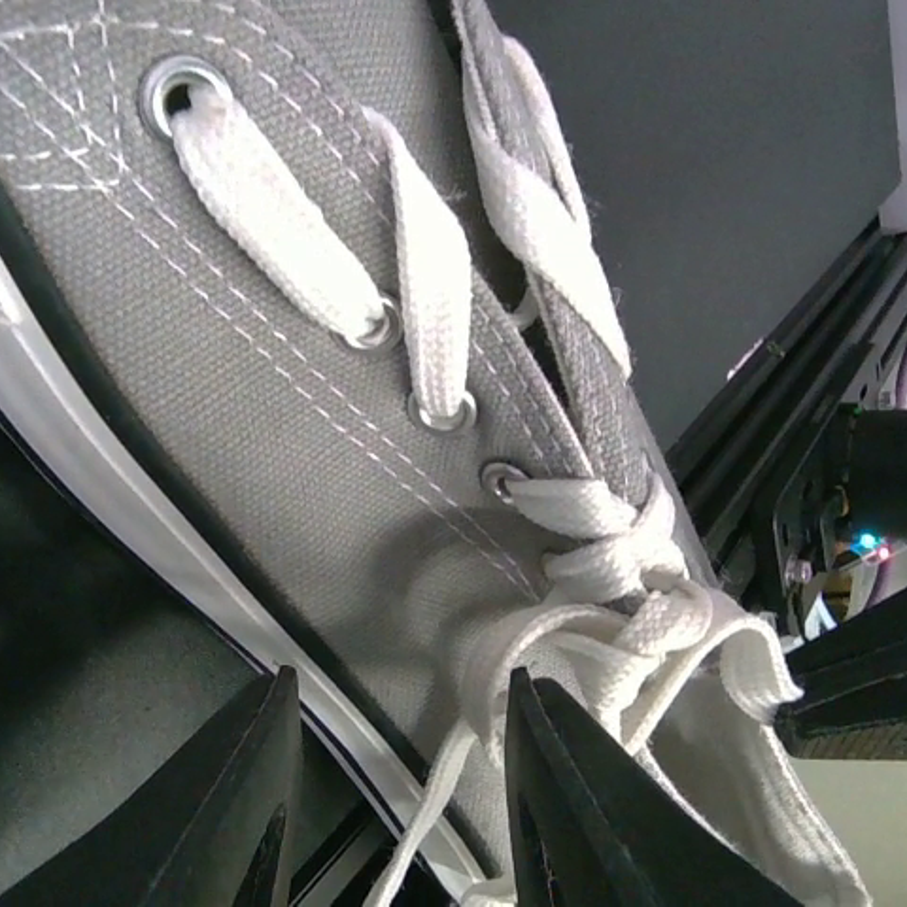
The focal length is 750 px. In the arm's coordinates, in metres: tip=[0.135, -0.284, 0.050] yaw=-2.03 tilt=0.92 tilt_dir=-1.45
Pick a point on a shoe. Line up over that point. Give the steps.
Shoe: at (227, 246)
Going straight down, the gripper lands at: (312, 686)
Offset right in the picture: about -0.024 m
Offset up in the picture: about 0.056 m
Picture right, in the arm's axes = (cos(yaw), sin(yaw)) = (cos(-2.03), sin(-2.03)) = (-0.443, -0.896)
Picture up, in the arm's axes = (-sin(yaw), cos(yaw)) = (0.896, -0.443)
Move = offset right * picture right + offset up * picture up = -0.024 * (-0.443, -0.896) + 0.056 * (0.896, -0.443) = (0.061, -0.003) m
New position = tip + move = (0.135, -0.284) + (0.061, -0.003) = (0.196, -0.287) m
Distance to move = sqrt(0.061^2 + (-0.003)^2) = 0.061 m
Lined up before moving (within 0.02 m)? 0.061 >= 0.02, so no
